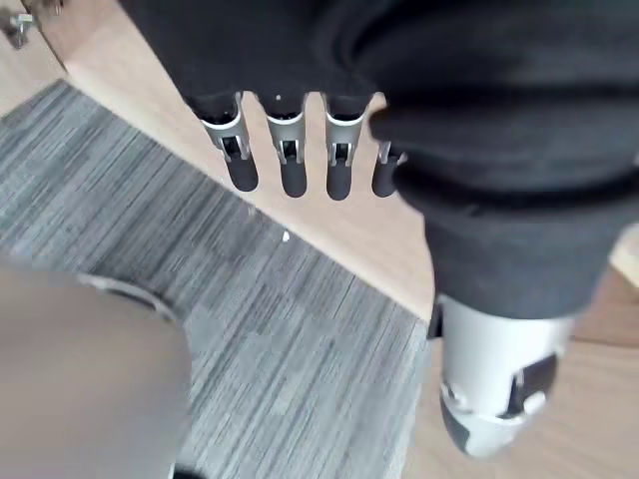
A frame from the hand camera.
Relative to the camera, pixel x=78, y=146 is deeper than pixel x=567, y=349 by 11 cm.
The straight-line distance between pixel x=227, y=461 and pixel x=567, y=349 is 55 cm.
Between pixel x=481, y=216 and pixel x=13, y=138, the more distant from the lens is pixel x=13, y=138.
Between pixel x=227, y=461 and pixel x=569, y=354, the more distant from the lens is pixel x=227, y=461.
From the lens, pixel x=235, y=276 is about 56 cm away.
